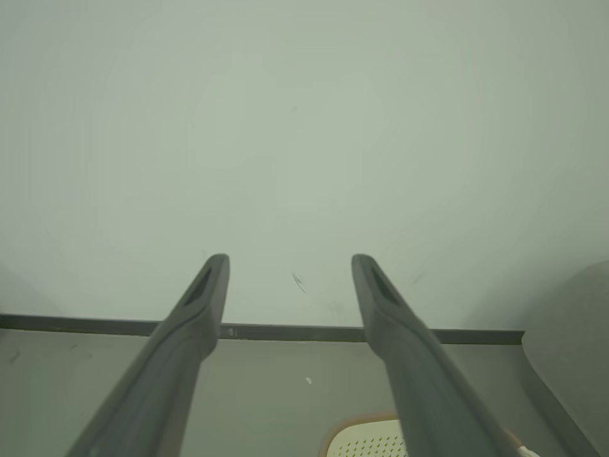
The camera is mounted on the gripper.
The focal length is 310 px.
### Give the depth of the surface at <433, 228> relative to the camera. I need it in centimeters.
That's 61.3 cm.

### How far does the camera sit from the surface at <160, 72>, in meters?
It's 0.469 m away.

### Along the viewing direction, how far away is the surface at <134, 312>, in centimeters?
Maybe 70.3 cm.

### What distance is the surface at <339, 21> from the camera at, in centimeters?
The depth is 44.3 cm.

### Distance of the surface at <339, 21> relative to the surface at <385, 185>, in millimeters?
Around 277 mm, point to point.

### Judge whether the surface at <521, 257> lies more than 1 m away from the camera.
No.

